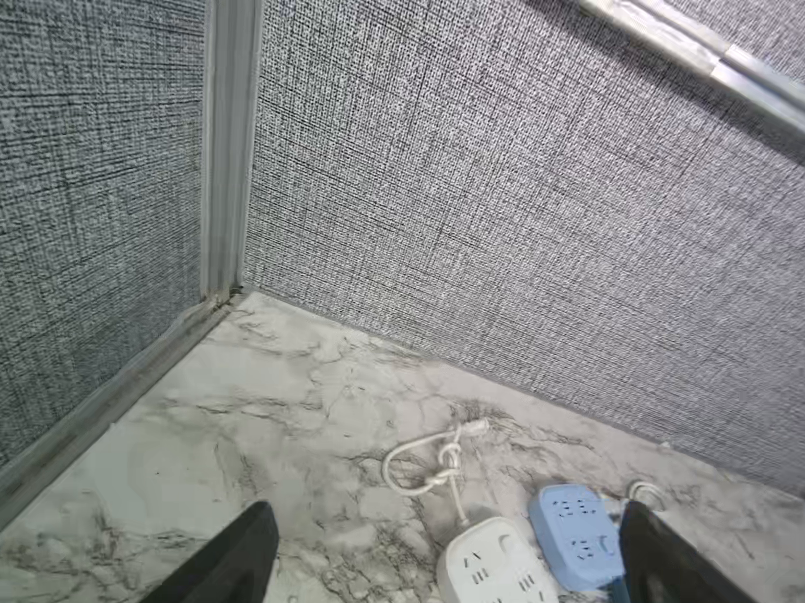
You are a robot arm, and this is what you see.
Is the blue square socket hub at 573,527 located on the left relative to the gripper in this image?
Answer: no
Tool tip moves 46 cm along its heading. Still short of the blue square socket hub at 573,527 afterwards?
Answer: no
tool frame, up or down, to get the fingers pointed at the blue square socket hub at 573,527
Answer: down
